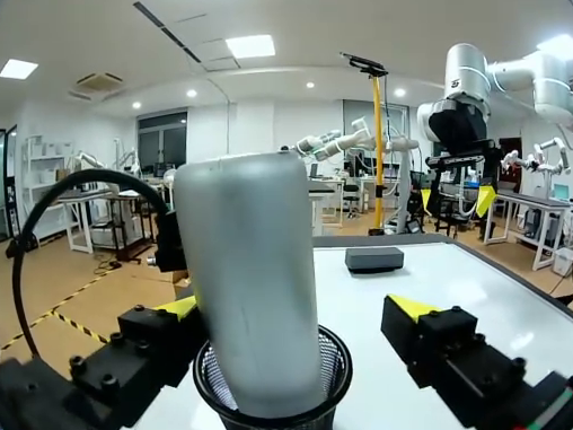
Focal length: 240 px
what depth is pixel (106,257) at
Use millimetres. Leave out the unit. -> 2266
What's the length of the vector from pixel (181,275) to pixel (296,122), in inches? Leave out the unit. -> 169.6
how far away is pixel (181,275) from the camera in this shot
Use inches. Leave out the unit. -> 57.5
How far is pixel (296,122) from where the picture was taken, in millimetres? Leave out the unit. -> 4910
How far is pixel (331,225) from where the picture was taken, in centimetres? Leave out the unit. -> 375.8
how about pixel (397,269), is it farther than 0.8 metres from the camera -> No
